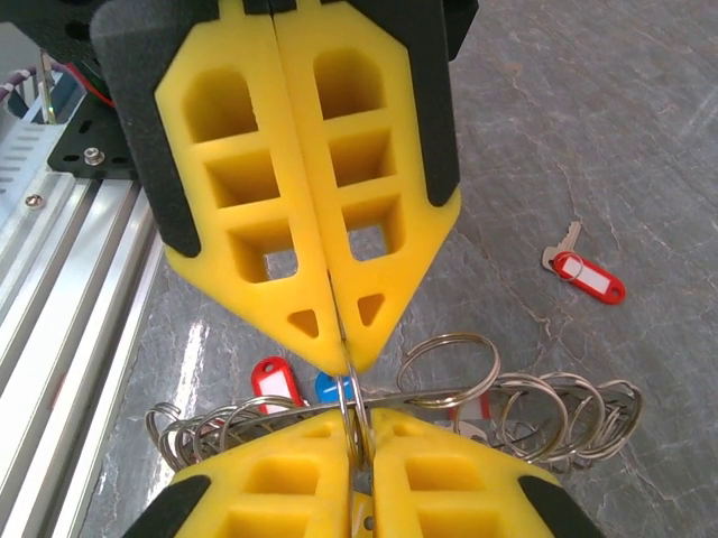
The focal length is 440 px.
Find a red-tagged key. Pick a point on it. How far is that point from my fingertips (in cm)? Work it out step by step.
Where the fingertips would meet: at (365, 430), depth: about 9.3 cm
Red-tagged key: at (572, 268), depth: about 28.5 cm
Ahead = object depth - fingertip depth = 28.5 - 9.3 = 19.2 cm
Right of the fingertips: about 13.6 cm
Down from the fingertips: about -3.3 cm
Straight-line distance = sqrt(ahead^2 + right^2 + down^2) = sqrt(19.2^2 + 13.6^2 + (-3.3)^2) = 23.8 cm
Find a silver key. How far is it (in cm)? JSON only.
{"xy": [567, 246], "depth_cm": 30.2}
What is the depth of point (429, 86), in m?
0.074
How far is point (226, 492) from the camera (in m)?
0.060
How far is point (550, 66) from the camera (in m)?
0.426
